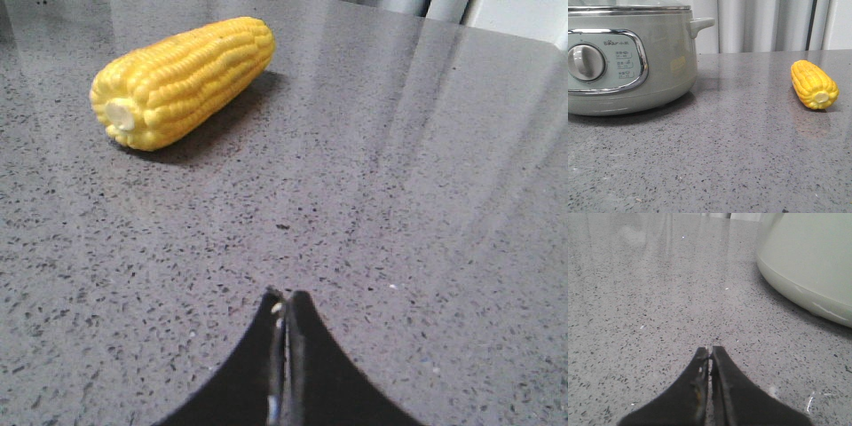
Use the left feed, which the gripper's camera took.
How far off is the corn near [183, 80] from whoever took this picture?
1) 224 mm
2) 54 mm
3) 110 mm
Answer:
1) 224 mm
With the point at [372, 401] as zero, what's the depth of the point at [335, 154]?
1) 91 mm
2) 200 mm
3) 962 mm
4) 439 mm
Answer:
2) 200 mm
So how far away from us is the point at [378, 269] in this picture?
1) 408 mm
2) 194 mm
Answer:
2) 194 mm
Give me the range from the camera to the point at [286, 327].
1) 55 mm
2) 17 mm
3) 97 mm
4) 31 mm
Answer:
3) 97 mm
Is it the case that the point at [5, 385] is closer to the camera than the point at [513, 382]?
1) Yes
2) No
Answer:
1) Yes
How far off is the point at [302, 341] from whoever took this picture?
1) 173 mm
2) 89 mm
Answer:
2) 89 mm
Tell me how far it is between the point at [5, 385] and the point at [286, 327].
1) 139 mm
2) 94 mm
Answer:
2) 94 mm
